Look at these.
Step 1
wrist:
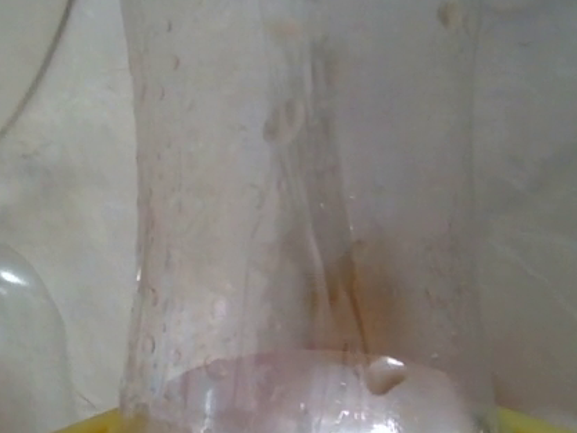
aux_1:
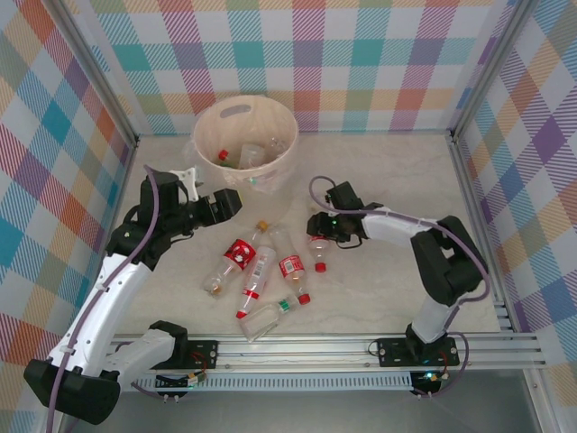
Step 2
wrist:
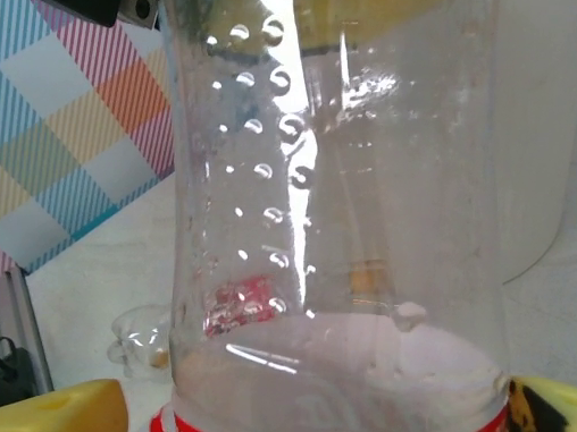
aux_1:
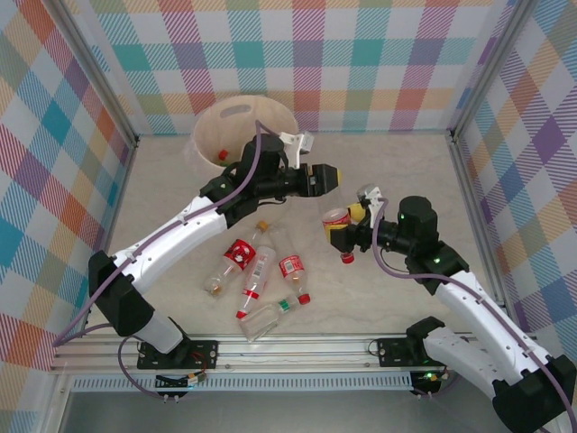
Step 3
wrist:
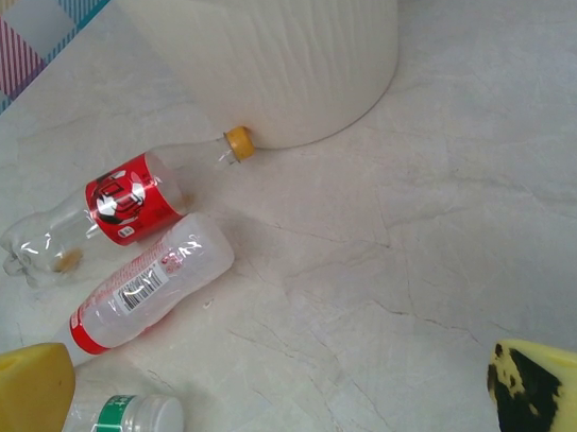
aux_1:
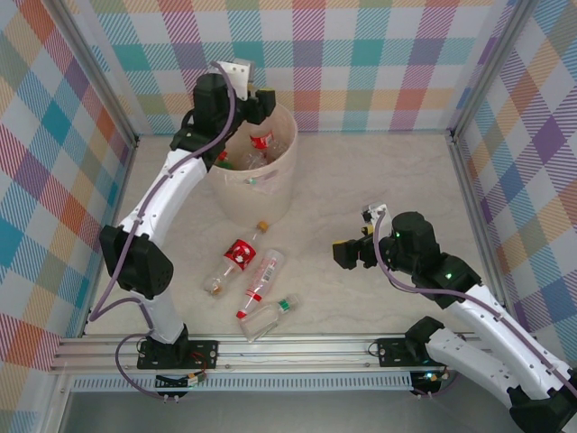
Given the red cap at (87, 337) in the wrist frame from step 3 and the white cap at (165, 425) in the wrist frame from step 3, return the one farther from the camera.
The red cap.
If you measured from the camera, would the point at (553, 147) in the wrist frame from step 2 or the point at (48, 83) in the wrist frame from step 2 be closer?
The point at (553, 147) in the wrist frame from step 2.
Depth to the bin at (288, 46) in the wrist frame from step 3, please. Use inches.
12.0 in.
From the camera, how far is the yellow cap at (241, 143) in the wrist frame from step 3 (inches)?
14.9 in.
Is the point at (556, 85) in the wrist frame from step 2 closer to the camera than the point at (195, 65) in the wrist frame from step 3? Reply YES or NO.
YES.
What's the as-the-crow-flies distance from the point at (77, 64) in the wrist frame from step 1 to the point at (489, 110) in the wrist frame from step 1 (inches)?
4.5 in.
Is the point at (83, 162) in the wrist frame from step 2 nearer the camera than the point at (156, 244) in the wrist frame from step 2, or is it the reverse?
The point at (156, 244) in the wrist frame from step 2.
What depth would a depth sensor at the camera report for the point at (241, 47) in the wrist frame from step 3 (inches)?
11.9 in.
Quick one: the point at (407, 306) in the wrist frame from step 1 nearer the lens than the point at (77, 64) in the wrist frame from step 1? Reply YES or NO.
YES.
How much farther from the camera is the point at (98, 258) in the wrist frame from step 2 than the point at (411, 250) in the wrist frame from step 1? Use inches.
21.2 in.
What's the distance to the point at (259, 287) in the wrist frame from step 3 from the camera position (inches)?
13.9 in.
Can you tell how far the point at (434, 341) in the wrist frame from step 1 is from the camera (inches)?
4.4 in.
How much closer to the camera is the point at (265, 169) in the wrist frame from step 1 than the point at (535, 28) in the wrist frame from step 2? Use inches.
4.5 in.
